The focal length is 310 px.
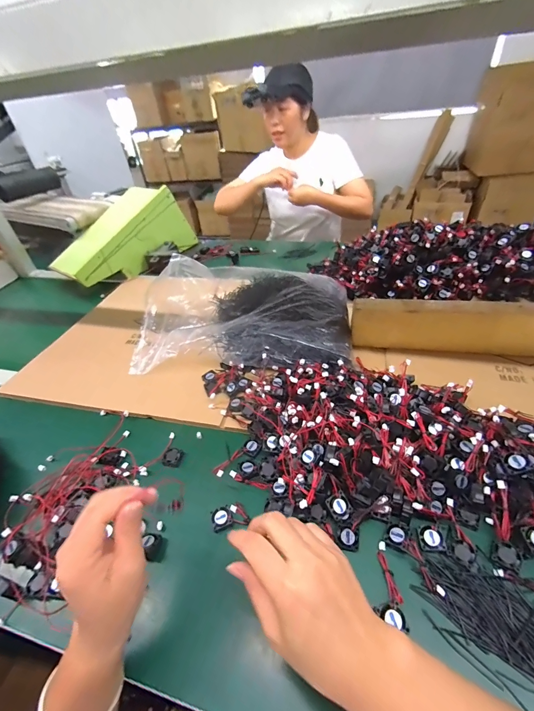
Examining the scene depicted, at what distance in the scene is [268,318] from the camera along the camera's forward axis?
56.1cm

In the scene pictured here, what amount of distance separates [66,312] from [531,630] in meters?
1.247

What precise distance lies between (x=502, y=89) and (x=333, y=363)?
2.246 metres

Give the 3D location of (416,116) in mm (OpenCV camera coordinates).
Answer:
(1014, -1620, 2085)

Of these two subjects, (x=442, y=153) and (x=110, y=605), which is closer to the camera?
(x=110, y=605)

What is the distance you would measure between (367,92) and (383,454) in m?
2.562

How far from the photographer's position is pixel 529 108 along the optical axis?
1643 mm

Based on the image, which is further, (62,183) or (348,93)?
(348,93)

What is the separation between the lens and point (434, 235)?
680 millimetres

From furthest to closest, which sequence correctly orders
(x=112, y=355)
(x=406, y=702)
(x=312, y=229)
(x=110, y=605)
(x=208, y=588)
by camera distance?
(x=312, y=229)
(x=112, y=355)
(x=208, y=588)
(x=110, y=605)
(x=406, y=702)

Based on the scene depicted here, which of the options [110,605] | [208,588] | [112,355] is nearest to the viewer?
[110,605]

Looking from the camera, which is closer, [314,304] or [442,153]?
[314,304]

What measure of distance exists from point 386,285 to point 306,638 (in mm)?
655

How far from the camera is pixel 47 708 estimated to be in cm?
24.2

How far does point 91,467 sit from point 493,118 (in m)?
2.562

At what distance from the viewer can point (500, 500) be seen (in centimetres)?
34.8

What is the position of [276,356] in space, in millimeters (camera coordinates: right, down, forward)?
(17, 1, 544)

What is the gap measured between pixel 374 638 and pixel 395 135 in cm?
283.2

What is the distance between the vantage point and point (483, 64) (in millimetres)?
1754

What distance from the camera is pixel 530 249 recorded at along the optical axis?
0.640 m

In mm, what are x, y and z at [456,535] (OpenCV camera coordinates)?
(215, 204, 350)

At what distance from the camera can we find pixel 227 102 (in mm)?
2081

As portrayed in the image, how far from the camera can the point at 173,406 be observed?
0.779m
